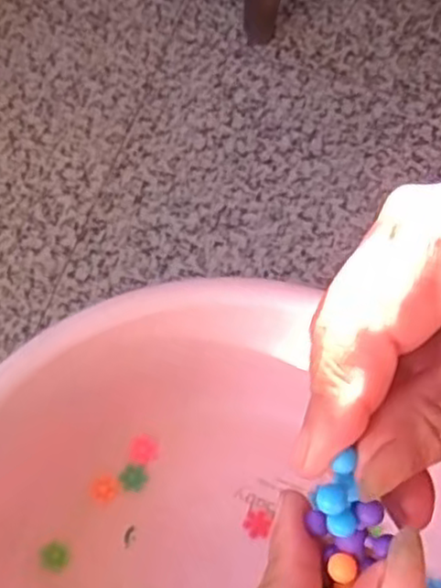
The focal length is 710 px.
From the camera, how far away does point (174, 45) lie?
0.912 meters

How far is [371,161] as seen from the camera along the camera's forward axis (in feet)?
2.785

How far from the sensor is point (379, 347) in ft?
0.570

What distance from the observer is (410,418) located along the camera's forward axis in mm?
179

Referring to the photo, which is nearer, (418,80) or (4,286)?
(4,286)

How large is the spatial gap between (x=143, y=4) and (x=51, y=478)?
2.085 ft

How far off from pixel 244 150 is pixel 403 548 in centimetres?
71.1

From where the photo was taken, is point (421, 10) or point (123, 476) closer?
point (123, 476)

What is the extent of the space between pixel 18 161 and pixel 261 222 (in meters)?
0.294

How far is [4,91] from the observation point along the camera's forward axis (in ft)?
2.856

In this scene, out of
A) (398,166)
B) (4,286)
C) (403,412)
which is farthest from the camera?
(398,166)

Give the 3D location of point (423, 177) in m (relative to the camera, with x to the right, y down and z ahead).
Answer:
(0.241, -0.138, 0.857)

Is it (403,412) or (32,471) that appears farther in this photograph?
(32,471)

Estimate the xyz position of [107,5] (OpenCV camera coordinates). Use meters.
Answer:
(-0.151, -0.384, 0.942)

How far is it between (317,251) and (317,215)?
47mm

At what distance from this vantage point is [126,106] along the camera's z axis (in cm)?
86.9

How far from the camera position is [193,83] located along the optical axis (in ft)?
2.908

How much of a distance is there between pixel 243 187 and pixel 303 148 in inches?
3.63

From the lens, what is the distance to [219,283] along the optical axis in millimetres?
576

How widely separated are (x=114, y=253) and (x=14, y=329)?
0.445ft

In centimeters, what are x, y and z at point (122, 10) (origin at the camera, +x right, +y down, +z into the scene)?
(-13.1, -37.7, 94.0)

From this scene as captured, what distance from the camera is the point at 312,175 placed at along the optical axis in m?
0.835

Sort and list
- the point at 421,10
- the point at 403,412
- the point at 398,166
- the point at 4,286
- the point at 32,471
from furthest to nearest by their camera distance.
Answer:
1. the point at 421,10
2. the point at 398,166
3. the point at 4,286
4. the point at 32,471
5. the point at 403,412
